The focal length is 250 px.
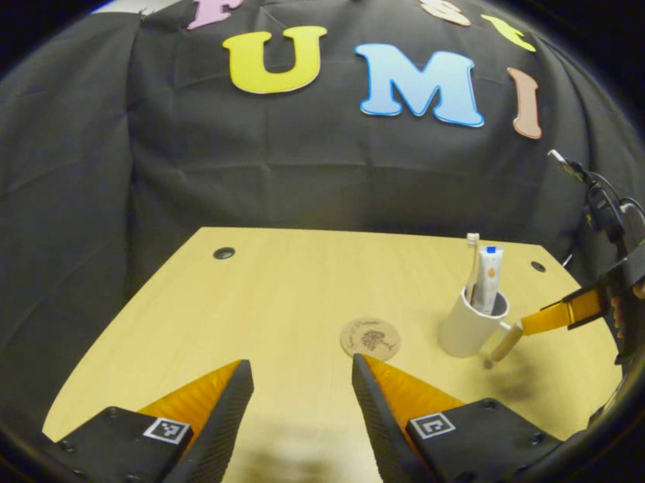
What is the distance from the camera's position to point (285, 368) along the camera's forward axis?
31.2cm

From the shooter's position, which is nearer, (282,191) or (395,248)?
(395,248)

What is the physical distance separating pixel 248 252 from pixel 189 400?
55.8 centimetres

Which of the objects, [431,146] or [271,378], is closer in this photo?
[271,378]

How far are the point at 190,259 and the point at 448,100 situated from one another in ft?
3.190

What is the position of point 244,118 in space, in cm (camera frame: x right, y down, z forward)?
(-25.3, -48.2, 72.8)

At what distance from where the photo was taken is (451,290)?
48.8cm

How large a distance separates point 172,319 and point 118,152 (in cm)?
89.3

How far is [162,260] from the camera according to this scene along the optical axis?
982mm

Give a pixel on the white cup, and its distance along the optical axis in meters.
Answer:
(468, 328), 0.296 meters

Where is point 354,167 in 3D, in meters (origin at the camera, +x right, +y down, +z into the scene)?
(0.108, -0.277, 0.783)

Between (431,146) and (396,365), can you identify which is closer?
(396,365)

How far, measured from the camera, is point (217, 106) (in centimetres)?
70.5

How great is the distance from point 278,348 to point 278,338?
0.075ft

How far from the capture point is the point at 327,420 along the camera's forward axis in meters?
0.234

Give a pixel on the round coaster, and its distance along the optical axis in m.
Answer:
(370, 337), 0.373 m

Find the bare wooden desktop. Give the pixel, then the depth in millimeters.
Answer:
(235, 315), 406 millimeters

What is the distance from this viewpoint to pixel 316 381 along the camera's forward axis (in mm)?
293

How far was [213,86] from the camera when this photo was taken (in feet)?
2.190

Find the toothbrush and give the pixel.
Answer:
[473, 277]

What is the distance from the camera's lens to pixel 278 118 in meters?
0.727
